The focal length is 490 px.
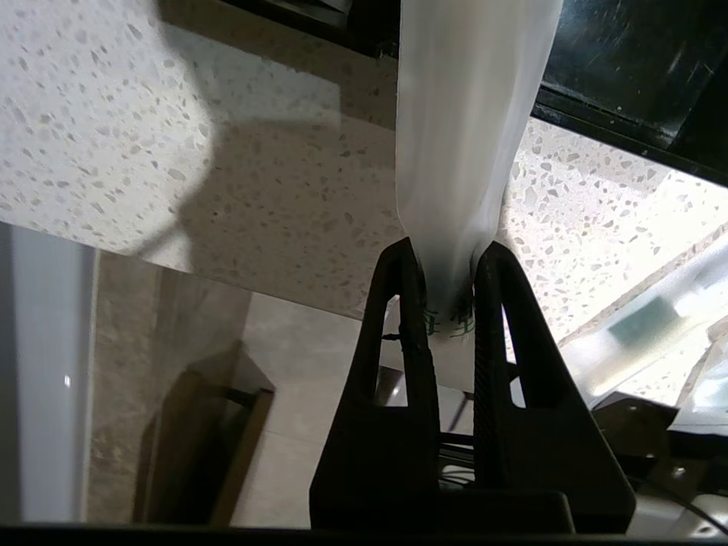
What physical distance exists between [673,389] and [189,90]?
0.263 metres

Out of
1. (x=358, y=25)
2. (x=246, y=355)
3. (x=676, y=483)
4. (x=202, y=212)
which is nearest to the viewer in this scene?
(x=358, y=25)

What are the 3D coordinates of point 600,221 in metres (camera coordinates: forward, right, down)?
(0.208, 0.103, -0.022)

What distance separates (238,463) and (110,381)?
2.354 feet

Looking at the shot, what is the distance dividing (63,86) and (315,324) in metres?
1.117

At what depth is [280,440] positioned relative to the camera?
1.502 m

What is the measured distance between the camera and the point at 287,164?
20.8 cm

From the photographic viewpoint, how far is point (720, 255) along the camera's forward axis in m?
0.207

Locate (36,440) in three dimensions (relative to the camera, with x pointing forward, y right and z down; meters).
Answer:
(0.636, -0.395, 0.204)

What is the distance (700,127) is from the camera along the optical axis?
174mm

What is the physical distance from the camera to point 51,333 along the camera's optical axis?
551 millimetres

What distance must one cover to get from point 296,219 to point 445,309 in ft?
0.361

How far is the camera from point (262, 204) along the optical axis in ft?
0.710

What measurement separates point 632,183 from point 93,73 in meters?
0.217

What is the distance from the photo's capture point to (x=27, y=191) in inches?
8.77

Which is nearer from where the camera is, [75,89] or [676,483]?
[75,89]

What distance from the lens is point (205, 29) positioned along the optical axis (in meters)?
0.187

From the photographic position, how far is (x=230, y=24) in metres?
0.186

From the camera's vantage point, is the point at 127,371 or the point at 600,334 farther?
the point at 127,371

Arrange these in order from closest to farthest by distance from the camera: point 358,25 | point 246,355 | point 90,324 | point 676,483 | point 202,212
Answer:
point 358,25 < point 202,212 < point 676,483 < point 90,324 < point 246,355

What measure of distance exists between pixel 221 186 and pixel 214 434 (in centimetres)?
124.4

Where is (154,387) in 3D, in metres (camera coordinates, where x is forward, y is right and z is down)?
(0.648, -0.262, 0.144)

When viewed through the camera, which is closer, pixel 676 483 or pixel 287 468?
pixel 676 483
